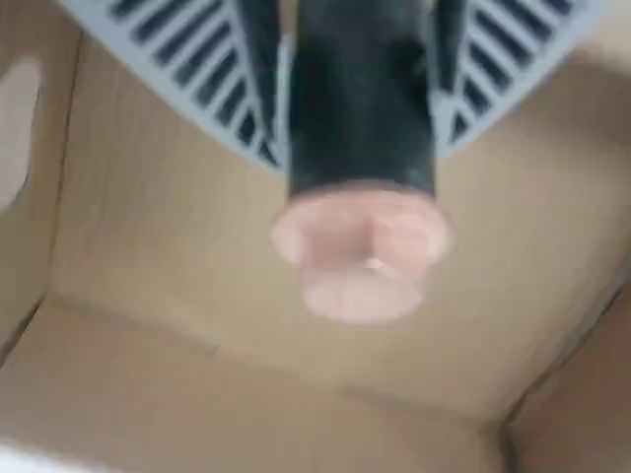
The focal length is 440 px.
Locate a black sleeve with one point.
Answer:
(359, 109)

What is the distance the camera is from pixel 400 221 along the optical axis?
104mm

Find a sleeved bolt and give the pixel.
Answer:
[361,252]
